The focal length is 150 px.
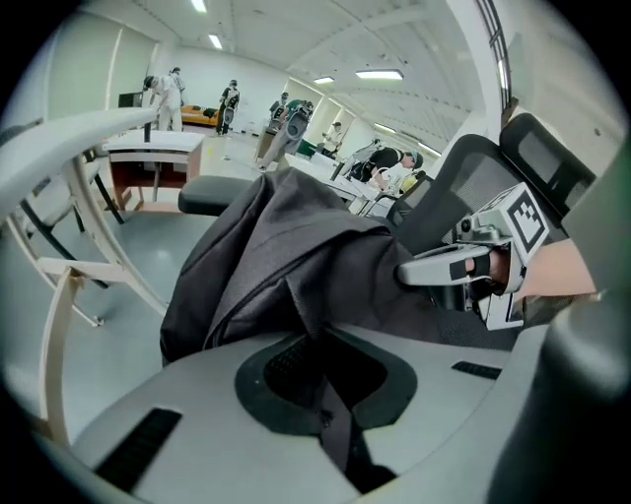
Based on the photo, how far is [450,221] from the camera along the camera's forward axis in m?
0.233

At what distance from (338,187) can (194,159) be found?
3.483 ft

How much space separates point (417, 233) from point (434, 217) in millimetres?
50

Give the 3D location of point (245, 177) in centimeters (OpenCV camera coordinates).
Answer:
(-108.7, -113.6, 205.4)

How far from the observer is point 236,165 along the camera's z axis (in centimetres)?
219.2

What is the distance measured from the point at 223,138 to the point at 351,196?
4.065 m

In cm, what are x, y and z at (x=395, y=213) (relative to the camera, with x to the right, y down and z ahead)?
(66.3, -31.3, 113.4)

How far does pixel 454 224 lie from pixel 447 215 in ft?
0.081

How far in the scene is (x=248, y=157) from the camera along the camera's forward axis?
2702 mm

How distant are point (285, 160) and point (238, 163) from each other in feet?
6.006

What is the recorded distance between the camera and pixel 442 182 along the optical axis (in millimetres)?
249

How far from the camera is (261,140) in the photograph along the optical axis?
2.366 metres

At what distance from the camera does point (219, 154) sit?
2.252m

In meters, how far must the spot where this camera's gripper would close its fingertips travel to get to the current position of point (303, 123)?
2.805

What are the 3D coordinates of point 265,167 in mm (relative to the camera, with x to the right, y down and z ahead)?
(-893, -1473, 2370)

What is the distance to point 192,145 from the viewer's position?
60.7cm

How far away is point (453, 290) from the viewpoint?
0.137 meters

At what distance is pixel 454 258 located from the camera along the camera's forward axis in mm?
107

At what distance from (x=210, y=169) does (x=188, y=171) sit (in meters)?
1.590
